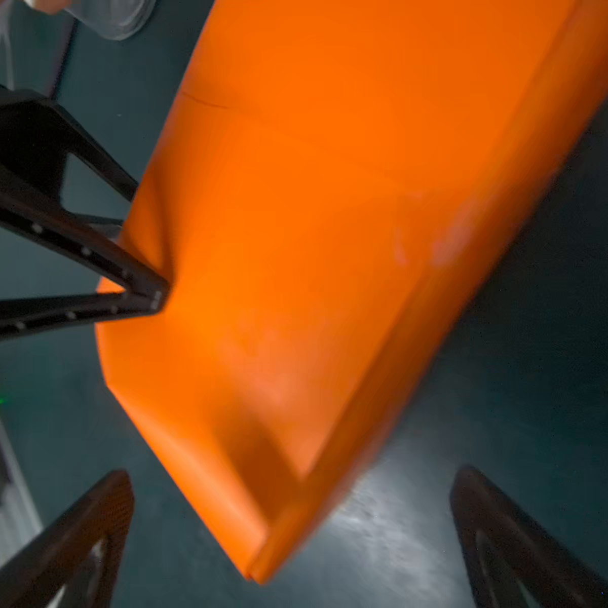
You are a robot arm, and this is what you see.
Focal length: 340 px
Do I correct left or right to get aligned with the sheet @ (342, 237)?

The answer is right.

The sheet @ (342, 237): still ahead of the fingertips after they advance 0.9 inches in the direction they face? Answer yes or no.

yes

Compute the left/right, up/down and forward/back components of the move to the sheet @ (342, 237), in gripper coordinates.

Move the gripper 0.7 inches right, 2.3 inches up and 1.3 inches forward.

